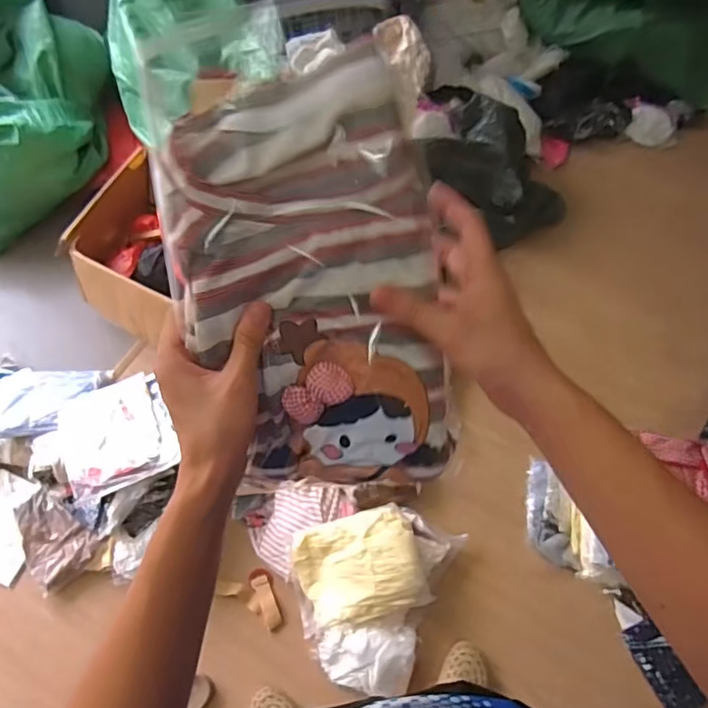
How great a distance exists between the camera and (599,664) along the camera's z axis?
48.98 inches

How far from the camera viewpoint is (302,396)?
1.368 ft

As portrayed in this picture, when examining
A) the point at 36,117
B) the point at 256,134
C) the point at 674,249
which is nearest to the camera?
the point at 256,134

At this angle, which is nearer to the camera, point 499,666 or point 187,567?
point 187,567

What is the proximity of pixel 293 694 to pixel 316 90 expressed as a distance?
53.35 inches

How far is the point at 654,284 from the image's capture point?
1.896 m

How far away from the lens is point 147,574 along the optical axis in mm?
350

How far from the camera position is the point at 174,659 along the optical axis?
1.157 feet

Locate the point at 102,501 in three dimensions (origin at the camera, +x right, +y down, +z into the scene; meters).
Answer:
(-0.616, 0.364, 1.330)

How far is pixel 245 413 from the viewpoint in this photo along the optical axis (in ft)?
1.268

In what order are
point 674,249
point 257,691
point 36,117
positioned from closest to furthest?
point 257,691
point 36,117
point 674,249

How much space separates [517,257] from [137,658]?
5.435ft

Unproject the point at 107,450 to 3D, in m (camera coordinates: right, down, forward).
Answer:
(-0.611, 0.244, 1.357)

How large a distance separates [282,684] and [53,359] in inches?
45.81

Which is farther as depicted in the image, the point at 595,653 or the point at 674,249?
the point at 674,249

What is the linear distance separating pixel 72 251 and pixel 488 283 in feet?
4.489

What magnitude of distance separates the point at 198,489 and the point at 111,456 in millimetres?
1111

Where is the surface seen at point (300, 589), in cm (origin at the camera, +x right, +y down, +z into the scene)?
(-13.6, 59.1, 136.9)

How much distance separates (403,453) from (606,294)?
1.617 m

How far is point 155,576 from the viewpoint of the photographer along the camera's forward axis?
1.152ft

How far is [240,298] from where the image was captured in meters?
0.389

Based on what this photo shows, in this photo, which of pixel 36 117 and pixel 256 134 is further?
pixel 36 117

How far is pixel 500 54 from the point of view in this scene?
2.120 meters
